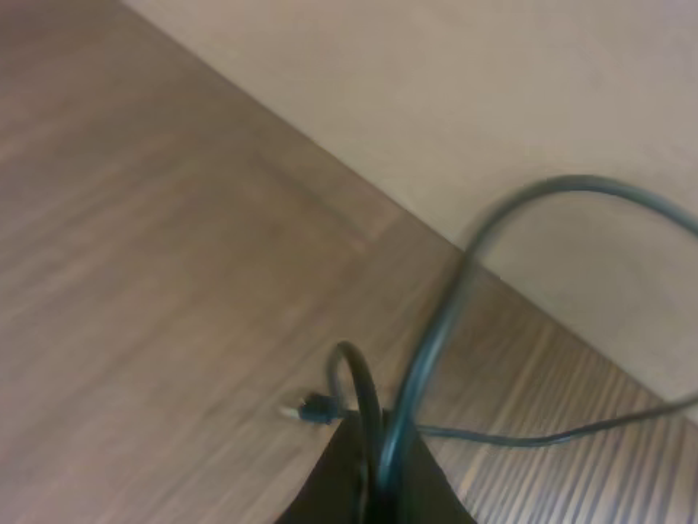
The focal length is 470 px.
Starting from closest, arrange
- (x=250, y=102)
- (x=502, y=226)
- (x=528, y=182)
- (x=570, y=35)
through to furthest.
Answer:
(x=570, y=35), (x=528, y=182), (x=502, y=226), (x=250, y=102)

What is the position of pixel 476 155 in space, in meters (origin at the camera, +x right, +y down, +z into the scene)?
(0.070, -0.059, 0.254)

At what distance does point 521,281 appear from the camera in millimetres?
292

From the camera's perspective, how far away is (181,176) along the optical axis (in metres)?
0.296

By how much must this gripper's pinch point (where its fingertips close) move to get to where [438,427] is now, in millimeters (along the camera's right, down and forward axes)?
(42, 52, 151)

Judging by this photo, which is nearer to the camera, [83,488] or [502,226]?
[83,488]

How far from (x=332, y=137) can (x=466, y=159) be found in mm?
96

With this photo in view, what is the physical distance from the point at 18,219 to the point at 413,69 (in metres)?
0.225

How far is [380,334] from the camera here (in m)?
0.265

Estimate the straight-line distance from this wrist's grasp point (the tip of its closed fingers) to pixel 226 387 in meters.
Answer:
0.160

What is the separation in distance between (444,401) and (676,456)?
0.474 feet

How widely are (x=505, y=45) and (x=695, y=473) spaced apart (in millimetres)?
260

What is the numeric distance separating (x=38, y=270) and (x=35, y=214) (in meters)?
0.035

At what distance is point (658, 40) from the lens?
0.558 ft

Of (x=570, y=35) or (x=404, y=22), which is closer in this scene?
(x=570, y=35)

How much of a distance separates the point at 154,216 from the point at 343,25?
5.91 inches

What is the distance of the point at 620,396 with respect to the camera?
27.4 cm

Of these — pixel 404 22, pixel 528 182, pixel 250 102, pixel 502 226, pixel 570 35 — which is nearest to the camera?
pixel 570 35

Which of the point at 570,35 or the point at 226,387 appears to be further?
the point at 226,387

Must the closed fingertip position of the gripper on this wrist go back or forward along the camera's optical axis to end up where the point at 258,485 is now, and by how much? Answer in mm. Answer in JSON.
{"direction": "forward", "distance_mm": 124}

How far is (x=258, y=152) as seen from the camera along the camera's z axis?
1.038 feet

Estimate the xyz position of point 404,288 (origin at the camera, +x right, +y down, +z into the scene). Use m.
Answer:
(0.034, 0.016, 0.283)

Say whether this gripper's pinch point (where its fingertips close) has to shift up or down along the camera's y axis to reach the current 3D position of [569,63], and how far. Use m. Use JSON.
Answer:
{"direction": "up", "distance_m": 0.120}

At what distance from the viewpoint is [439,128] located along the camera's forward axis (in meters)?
0.257

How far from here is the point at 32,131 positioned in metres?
0.293

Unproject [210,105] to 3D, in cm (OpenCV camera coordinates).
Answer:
(-9.4, -10.7, 32.9)

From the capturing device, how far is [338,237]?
294 millimetres
